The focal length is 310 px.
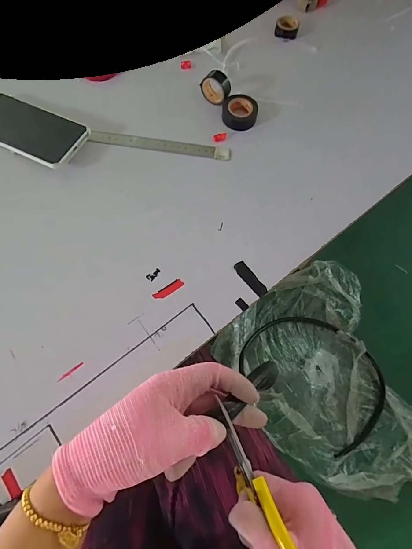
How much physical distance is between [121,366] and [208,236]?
207 mm

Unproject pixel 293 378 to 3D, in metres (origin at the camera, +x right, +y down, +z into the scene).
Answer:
(0.285, 0.341, 1.001)

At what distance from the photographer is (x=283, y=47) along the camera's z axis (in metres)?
0.520

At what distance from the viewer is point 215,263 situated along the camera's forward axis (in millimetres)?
379

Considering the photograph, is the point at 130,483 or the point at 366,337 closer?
the point at 130,483

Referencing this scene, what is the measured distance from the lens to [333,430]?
37.22 inches

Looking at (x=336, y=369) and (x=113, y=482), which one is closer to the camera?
(x=113, y=482)

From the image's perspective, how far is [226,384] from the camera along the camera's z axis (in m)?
0.253

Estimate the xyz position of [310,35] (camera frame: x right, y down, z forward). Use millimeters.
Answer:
(183, -416, 533)

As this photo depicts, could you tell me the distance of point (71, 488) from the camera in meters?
0.194

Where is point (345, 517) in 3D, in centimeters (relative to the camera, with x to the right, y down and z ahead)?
(72.8, 126.9, 159.6)

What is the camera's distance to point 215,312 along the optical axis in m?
0.354

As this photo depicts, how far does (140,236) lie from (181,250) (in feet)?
0.184

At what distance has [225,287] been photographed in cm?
36.5

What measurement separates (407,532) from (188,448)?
77.38 inches

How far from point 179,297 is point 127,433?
6.83 inches

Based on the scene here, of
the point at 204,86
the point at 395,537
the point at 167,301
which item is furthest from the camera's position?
the point at 395,537

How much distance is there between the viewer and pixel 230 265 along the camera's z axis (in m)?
0.377

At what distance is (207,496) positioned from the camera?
354mm

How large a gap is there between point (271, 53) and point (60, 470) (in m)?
0.624

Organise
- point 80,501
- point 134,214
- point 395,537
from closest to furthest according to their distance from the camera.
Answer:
1. point 80,501
2. point 134,214
3. point 395,537

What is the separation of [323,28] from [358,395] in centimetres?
96.1
